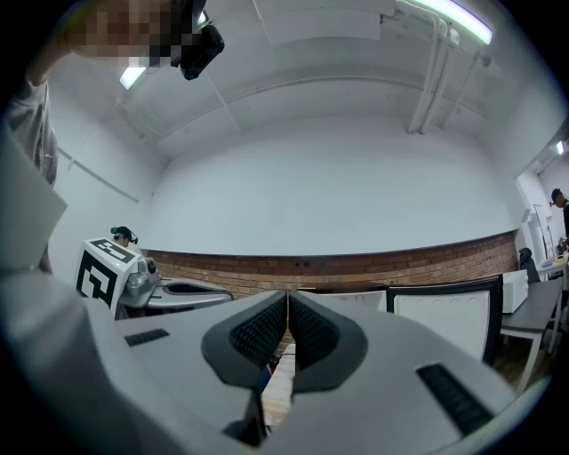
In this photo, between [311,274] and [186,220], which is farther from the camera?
[186,220]

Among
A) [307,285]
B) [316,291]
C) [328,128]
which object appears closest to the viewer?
[316,291]

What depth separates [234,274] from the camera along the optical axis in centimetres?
107.9

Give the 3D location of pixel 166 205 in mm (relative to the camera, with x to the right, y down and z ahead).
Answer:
(-1591, -278, 1436)

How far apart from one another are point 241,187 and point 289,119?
1101mm

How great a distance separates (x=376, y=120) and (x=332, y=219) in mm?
1423

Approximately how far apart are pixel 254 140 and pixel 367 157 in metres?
1.216

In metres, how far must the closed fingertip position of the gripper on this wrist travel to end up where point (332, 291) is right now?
0.515

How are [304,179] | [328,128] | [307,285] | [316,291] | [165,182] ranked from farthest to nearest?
[165,182] > [328,128] > [304,179] > [307,285] > [316,291]

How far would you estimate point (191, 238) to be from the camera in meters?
1.141

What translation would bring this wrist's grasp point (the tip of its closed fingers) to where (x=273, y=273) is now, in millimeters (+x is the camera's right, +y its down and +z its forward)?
(-92, 311, 904)

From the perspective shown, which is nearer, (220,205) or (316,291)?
(316,291)

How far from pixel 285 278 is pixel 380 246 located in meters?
0.704

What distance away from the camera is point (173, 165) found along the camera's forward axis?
1.767m

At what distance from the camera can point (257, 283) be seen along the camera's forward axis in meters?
1.014

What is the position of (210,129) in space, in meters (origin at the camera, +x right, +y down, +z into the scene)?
(-1.069, -1.372, 1.503)

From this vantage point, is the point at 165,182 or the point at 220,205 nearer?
the point at 220,205

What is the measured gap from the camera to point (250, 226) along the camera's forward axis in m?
1.032

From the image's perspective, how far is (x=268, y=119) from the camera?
142.9 cm

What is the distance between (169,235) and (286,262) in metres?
1.360

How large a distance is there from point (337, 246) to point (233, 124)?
1924 mm

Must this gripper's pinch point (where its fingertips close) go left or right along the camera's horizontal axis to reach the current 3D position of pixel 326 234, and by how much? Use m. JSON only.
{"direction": "right", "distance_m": 0.281}

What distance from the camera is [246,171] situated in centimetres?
124.4

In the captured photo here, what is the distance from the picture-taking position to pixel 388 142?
1021 millimetres

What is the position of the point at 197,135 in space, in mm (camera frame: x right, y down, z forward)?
(-1316, -1358, 1565)

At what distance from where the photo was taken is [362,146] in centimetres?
106.4

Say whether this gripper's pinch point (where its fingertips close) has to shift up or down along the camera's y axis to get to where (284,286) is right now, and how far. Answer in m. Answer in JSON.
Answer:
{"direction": "down", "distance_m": 0.399}
